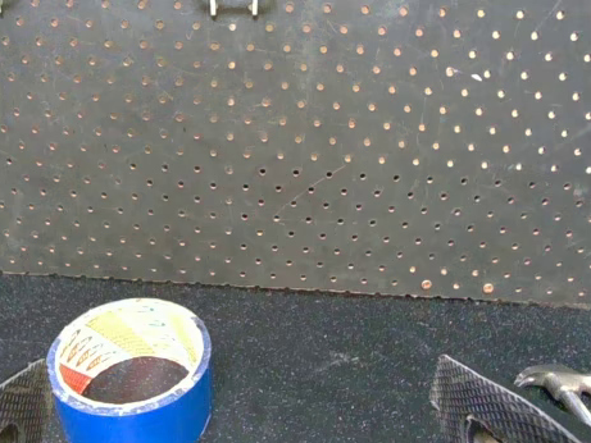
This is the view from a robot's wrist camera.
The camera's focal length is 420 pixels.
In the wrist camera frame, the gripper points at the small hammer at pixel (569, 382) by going down.
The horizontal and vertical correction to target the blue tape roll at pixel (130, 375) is 7.9cm left and 14.5cm down.
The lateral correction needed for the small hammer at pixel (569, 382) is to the right.
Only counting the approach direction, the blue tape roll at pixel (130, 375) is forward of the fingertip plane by 13.0cm.
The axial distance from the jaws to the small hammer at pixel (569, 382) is 12.2cm.
